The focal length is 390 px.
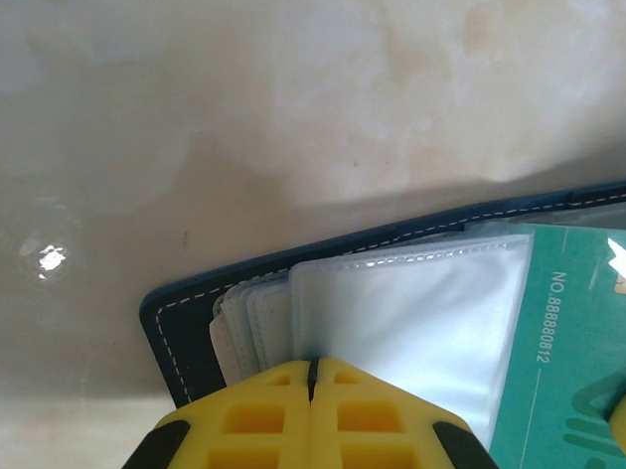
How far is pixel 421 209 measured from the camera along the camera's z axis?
9.1 cm

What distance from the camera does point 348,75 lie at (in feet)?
0.24

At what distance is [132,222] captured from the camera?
0.07m

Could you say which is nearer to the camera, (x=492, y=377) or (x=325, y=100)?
(x=325, y=100)

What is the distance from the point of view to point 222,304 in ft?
0.27

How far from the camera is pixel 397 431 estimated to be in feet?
0.21

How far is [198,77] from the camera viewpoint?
6.8 cm

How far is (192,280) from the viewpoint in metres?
0.08

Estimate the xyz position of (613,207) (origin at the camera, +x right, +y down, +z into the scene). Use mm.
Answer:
(75, -7, 97)

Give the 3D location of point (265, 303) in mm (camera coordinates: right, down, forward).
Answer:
(-10, 15, 83)

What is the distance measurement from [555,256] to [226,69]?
0.258 feet

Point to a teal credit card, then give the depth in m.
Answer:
(577, 363), 0.093 m

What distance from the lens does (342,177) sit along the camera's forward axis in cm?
8.3

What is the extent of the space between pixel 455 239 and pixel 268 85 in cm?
5.2

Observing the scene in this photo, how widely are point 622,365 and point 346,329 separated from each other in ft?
0.21

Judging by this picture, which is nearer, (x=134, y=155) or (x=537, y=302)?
(x=134, y=155)
